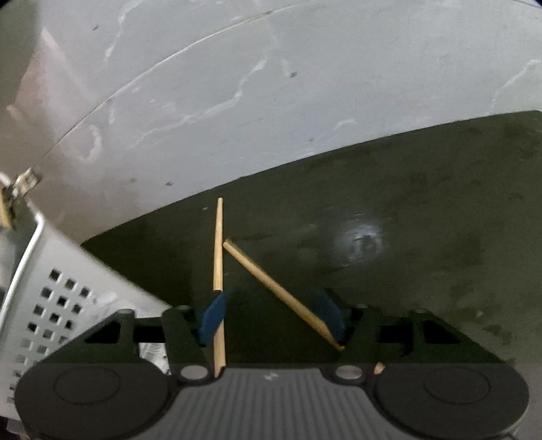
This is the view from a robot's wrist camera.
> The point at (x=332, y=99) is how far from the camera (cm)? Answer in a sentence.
The distance from the camera to the point at (x=332, y=99) is 22.1 centimeters.
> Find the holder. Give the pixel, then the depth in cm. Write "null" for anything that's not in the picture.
(x=55, y=287), 9.7 centimeters
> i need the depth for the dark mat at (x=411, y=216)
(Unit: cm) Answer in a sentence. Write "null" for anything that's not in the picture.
The depth at the dark mat at (x=411, y=216) is 18.3 centimeters.
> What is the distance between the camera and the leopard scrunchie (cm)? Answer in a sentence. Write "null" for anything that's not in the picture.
null
